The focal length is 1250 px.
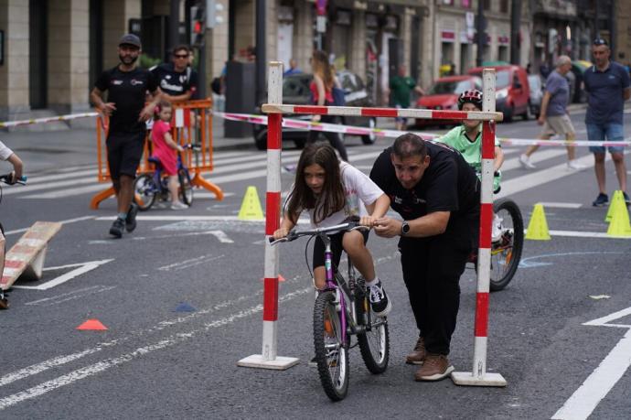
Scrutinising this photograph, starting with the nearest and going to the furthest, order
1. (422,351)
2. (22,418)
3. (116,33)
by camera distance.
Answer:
(22,418)
(422,351)
(116,33)

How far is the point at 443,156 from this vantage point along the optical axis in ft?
20.9

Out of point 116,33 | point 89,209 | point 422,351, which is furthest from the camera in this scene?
point 116,33

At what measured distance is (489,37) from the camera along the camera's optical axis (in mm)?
59469

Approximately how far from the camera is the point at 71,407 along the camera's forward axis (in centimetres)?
591

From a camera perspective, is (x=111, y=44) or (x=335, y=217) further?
(x=111, y=44)

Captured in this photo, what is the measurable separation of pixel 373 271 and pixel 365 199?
40 centimetres

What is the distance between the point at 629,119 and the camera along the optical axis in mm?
20078

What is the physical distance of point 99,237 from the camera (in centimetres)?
1194

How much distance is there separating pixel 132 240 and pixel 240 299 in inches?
127

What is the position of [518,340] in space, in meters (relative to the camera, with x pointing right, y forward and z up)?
(1.22, 7.49, -0.78)

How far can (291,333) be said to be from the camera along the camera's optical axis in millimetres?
7629

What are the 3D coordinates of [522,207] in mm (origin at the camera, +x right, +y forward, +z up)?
(2421, 14617, 32)

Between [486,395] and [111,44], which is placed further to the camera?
[111,44]

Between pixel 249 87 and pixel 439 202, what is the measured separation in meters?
21.6

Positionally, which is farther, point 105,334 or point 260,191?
point 260,191

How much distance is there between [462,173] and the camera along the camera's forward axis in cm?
656

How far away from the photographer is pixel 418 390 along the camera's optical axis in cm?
636

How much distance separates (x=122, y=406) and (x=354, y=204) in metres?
1.55

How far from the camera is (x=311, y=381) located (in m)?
6.48

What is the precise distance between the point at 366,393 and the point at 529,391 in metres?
0.82

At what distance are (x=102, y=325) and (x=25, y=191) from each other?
8.94m

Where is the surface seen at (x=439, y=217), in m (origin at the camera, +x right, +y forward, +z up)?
(0.62, 6.25, -0.04)
